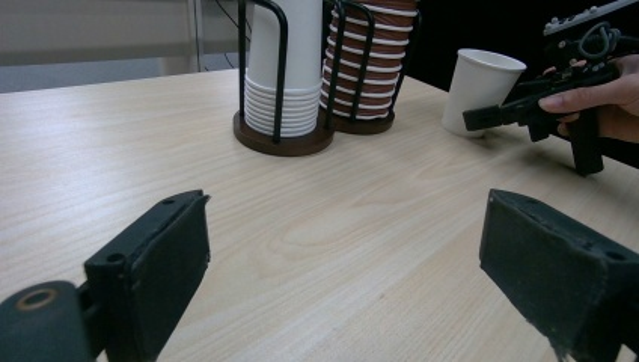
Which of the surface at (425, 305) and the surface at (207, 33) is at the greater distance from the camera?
the surface at (207, 33)
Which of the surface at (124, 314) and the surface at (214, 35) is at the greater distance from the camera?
the surface at (214, 35)
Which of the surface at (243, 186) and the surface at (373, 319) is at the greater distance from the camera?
the surface at (243, 186)
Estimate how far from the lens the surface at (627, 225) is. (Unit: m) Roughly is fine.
0.30m
